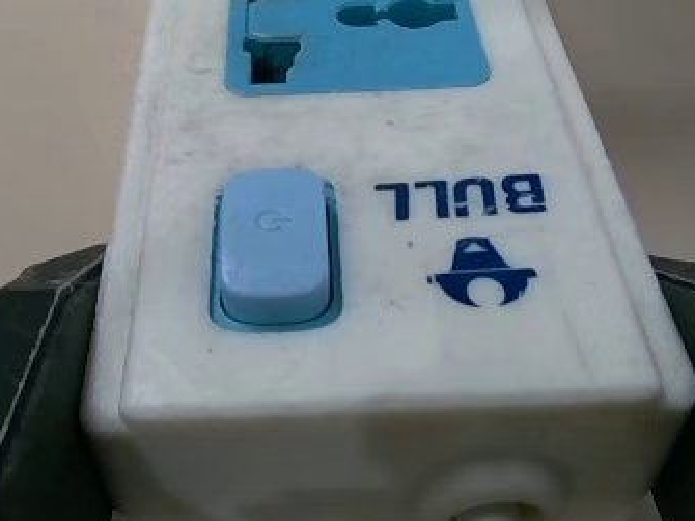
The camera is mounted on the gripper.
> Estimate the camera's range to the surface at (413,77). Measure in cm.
About 10.0 centimetres
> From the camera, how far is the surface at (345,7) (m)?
About 0.110 metres
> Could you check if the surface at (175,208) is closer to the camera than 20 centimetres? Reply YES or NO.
YES
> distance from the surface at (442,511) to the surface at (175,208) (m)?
About 0.041 metres
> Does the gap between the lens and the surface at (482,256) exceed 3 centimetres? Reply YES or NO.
YES
